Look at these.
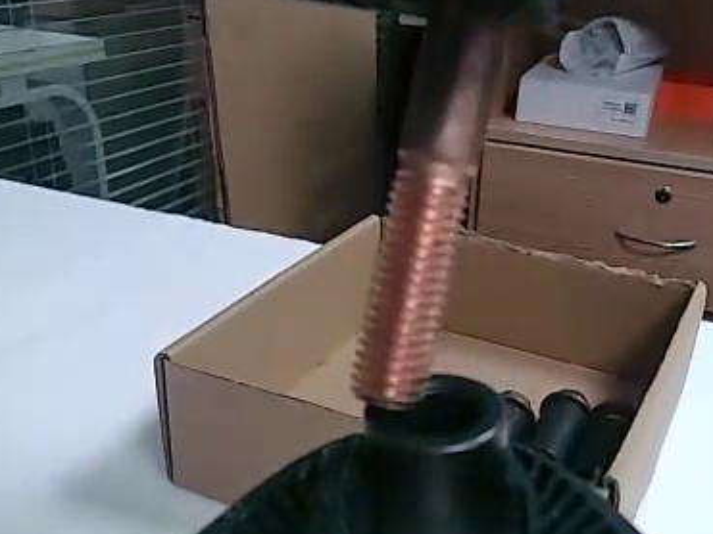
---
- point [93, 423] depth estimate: 40cm
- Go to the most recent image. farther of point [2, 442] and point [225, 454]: Point [2, 442]
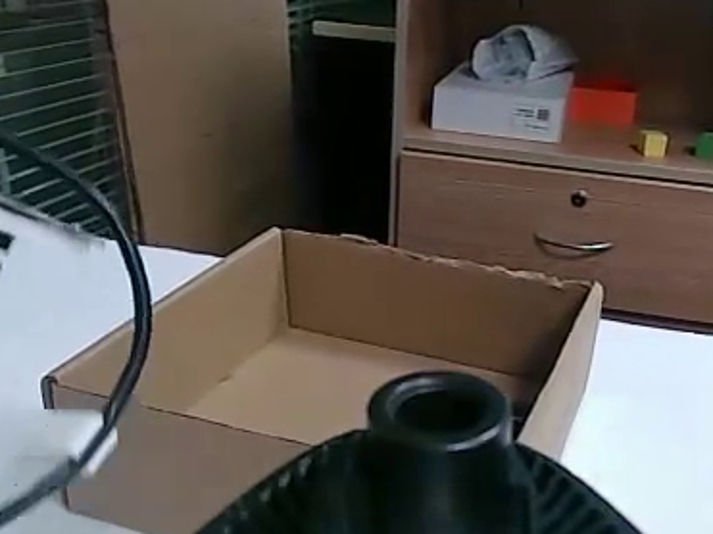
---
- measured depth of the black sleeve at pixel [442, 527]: 13cm
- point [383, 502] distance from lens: 13cm
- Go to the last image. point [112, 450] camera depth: 32cm
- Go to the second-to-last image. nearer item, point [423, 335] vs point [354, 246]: Point [423, 335]
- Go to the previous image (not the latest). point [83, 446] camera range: 38cm
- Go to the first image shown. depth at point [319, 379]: 44cm
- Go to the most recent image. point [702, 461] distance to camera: 39cm
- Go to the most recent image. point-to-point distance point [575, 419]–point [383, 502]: 32cm
